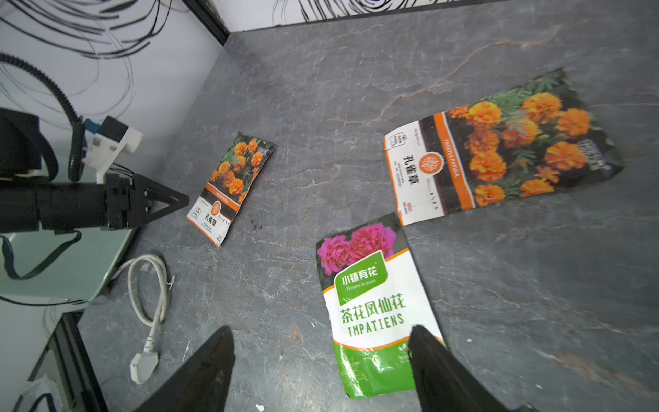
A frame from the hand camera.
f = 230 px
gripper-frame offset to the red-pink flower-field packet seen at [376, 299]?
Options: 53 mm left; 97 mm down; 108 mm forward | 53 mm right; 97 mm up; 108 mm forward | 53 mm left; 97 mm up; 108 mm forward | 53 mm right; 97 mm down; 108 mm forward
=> 53 mm right; 97 mm down; 108 mm forward
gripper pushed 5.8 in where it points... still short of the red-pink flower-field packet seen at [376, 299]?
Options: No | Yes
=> No
